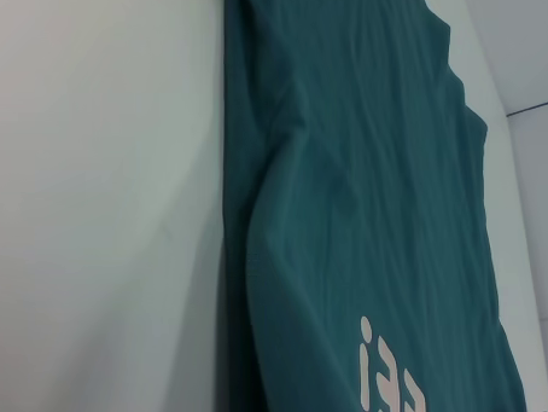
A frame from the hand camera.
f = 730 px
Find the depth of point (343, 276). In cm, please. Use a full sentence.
The camera sees point (343, 276) at a depth of 34 cm.

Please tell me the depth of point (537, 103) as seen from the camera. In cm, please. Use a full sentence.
Relative to the camera, point (537, 103) sits at a depth of 122 cm.

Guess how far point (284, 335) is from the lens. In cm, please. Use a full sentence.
The camera sees point (284, 335) at a depth of 23 cm.

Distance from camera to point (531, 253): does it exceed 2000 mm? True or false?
false

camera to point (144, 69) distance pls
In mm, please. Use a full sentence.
Looking through the camera, point (144, 69) is about 232 mm away.

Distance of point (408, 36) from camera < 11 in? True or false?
false

